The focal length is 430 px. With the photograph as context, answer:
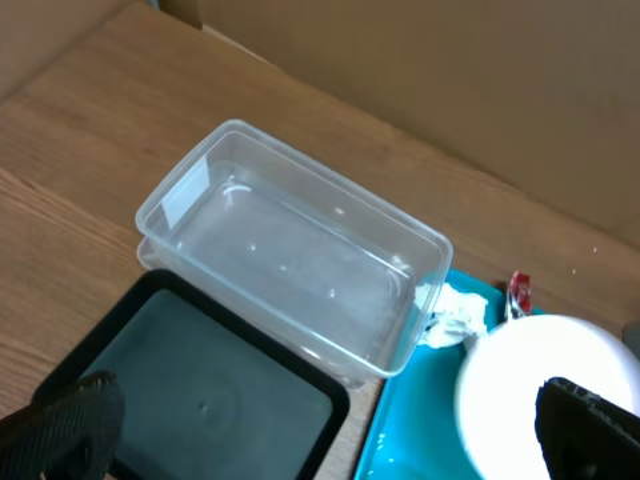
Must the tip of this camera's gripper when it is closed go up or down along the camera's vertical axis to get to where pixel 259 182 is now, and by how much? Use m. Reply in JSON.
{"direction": "up", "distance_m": 0.113}

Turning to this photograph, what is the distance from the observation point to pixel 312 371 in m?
0.487

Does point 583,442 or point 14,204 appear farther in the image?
point 14,204

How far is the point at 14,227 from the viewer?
0.517m

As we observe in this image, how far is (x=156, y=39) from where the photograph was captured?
70.0cm

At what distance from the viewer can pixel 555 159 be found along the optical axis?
634mm

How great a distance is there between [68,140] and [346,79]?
1.355ft

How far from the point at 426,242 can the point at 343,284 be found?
0.121 meters

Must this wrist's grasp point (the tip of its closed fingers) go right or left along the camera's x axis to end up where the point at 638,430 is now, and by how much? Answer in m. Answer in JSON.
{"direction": "right", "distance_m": 0.049}

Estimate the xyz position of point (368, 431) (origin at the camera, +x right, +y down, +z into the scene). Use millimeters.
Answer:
(55, 215, 483)

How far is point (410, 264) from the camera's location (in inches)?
22.22

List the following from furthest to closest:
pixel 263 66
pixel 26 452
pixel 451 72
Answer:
1. pixel 263 66
2. pixel 451 72
3. pixel 26 452

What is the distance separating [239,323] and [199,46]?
1.566 feet

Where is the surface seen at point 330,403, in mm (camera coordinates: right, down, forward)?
(12, 184, 487)

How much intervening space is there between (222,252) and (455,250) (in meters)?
0.329

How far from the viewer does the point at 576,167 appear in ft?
2.060

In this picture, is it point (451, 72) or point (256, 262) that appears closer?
point (256, 262)

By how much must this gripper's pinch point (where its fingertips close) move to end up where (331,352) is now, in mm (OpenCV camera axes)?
(10, 79, 340)

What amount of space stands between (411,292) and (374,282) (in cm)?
5.0

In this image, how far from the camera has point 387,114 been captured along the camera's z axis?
2.340 feet

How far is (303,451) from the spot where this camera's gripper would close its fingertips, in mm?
412

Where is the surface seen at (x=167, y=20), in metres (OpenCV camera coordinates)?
(-0.254, -0.366, 0.726)

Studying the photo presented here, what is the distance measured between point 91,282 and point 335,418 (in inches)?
12.56

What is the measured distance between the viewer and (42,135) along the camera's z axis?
0.580 m

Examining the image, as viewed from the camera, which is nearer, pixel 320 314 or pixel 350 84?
pixel 320 314

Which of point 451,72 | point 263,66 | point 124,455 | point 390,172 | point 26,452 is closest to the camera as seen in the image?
point 26,452

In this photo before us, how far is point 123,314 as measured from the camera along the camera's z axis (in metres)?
0.485
